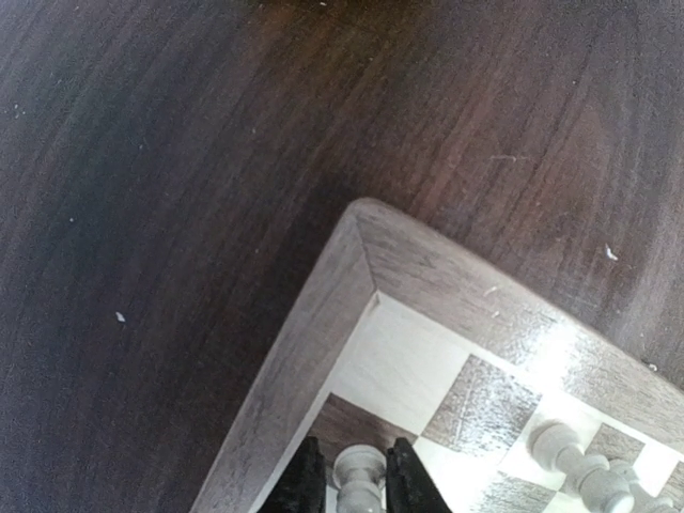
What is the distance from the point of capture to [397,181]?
0.414 ft

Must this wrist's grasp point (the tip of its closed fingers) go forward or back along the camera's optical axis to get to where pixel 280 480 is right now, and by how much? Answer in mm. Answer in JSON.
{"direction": "back", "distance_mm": 24}

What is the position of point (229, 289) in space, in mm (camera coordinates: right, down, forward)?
(-45, 8, 128)

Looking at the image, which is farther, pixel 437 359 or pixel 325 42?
pixel 325 42

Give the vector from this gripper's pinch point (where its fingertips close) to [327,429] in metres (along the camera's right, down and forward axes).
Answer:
(-0.008, -0.004, 0.008)

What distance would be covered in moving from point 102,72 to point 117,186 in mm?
67

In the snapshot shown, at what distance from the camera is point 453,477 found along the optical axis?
100 millimetres

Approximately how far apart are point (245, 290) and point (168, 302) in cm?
3.4

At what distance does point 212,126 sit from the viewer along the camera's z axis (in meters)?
0.129

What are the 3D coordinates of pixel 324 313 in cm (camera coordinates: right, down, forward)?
(-0.8, 1.3, 10.2)

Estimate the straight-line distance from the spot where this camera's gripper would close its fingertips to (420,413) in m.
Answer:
0.023

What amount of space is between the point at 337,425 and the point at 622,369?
0.100 m

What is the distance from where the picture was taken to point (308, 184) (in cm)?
12.7

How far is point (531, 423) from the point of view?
0.324ft

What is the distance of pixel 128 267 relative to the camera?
0.130 meters

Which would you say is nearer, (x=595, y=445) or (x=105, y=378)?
(x=595, y=445)

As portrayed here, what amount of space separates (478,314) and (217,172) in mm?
106

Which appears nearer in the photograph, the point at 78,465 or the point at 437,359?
the point at 437,359

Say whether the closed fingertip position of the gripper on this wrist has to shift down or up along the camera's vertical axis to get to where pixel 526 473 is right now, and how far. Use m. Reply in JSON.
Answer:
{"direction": "down", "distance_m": 0.017}

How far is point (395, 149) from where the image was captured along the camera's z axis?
12.6 centimetres

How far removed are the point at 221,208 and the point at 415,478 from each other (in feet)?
0.362

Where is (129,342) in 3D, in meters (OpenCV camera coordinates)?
(-0.093, 0.032, 0.130)

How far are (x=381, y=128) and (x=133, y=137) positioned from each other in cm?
10.7

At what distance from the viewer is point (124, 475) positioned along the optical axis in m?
0.130

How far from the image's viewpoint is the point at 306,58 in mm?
128
